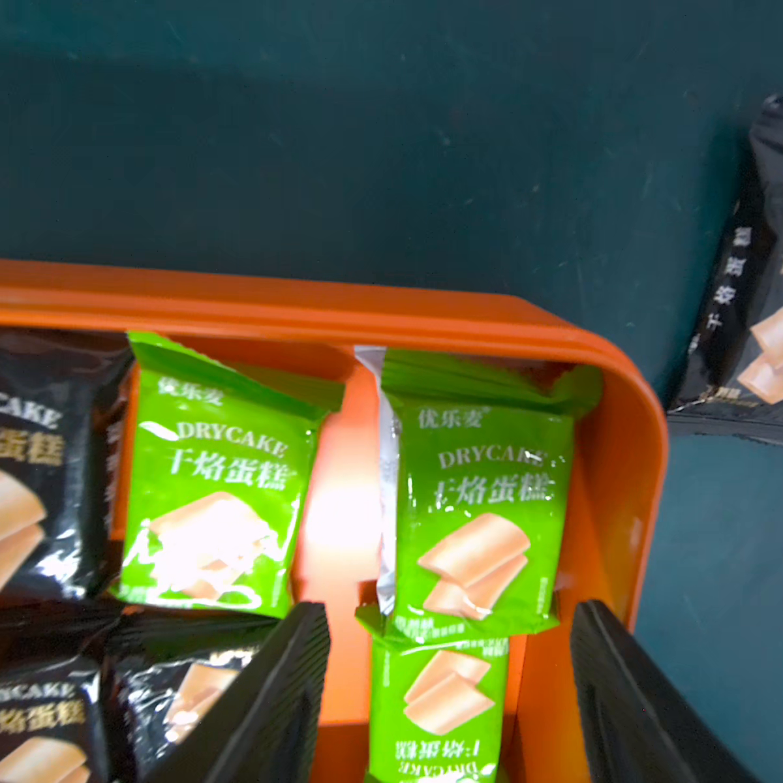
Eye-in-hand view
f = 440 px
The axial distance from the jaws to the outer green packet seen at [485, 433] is 2.9 centimeters.
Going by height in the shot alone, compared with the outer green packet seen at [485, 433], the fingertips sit lower.
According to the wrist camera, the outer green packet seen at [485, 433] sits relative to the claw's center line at 3.0 centimeters up.
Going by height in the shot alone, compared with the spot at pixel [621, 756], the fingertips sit higher.
